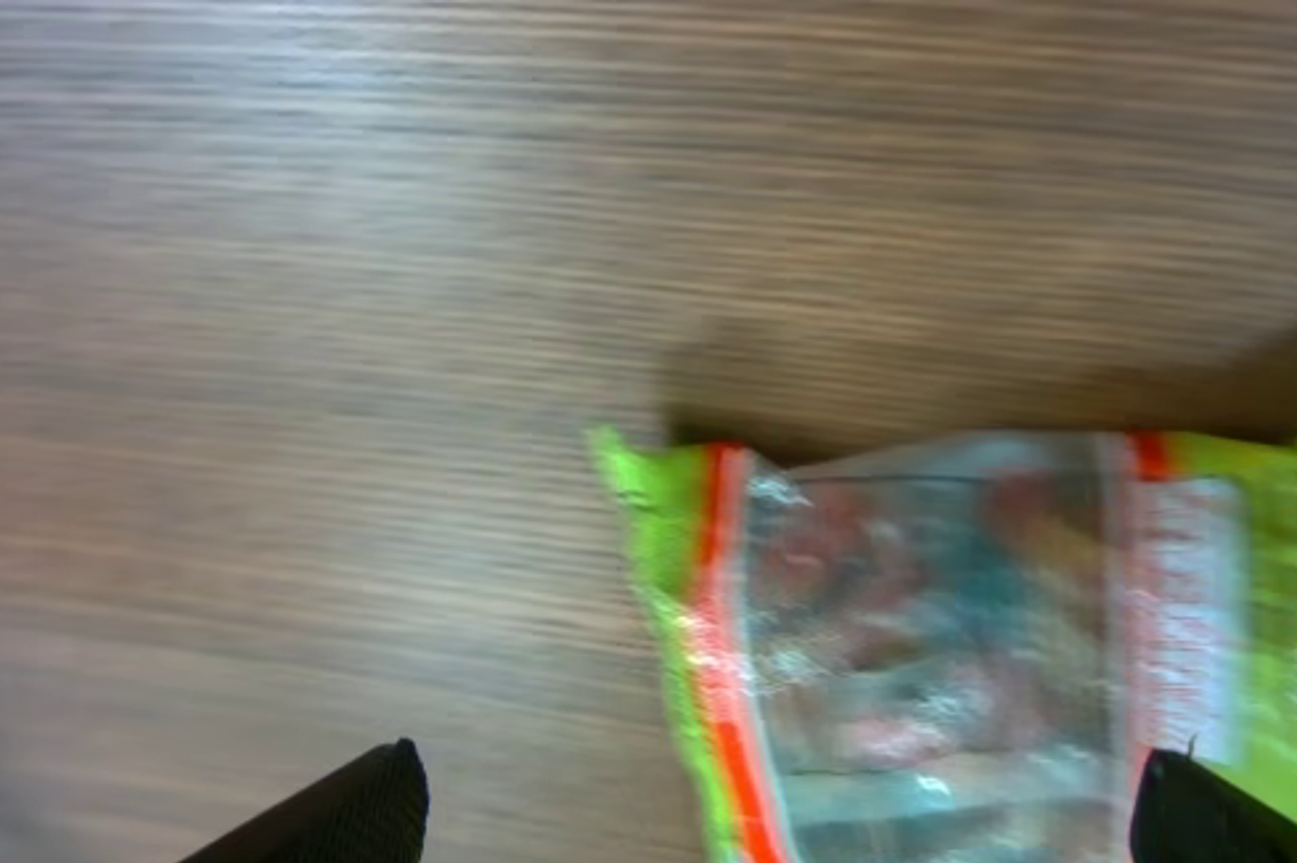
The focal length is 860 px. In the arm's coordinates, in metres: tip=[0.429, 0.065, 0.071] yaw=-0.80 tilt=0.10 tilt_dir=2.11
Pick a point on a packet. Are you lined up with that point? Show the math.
Packet: pixel (972, 612)
Where the gripper would land: (809, 573)
Offset right in the image: about 0.027 m
Offset up in the image: about -0.007 m
Image right, in the arm's axes = (cos(yaw), sin(yaw)) = (cos(-0.80), sin(-0.80)) = (0.697, -0.717)
Image up, in the arm's axes = (-sin(yaw), cos(yaw)) = (0.717, 0.697)
Move = offset right * image right + offset up * image up = 0.027 * (0.697, -0.717) + (-0.007) * (0.717, 0.697) = (0.014, -0.024) m
Goal = tip + move = (0.429, 0.065) + (0.014, -0.024) = (0.443, 0.041) m
Distance to move = sqrt(0.014^2 + (-0.024)^2) = 0.028 m
Lined up (within 0.02 m)? 0.028 >= 0.02, so no
